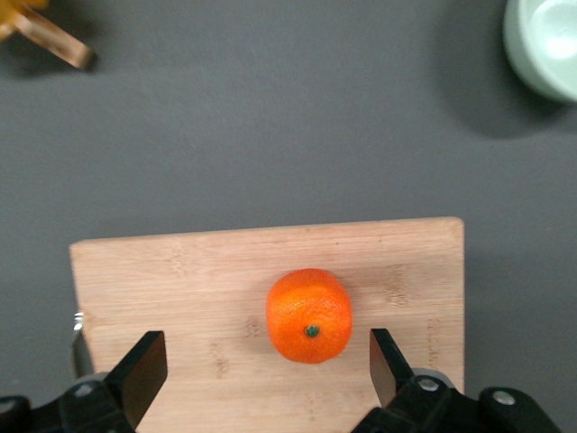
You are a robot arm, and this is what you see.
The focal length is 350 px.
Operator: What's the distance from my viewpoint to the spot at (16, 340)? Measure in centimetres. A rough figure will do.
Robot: ~32 cm
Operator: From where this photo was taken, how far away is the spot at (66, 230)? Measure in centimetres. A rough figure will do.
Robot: ~30 cm
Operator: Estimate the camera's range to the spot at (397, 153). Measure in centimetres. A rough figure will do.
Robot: ~29 cm
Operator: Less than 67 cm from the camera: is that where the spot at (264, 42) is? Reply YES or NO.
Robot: YES
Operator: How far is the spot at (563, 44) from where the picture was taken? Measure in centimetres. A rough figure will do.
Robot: ~27 cm
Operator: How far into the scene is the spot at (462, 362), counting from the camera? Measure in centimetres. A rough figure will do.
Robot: ~30 cm
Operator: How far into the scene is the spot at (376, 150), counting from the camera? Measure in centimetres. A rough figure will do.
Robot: ~29 cm
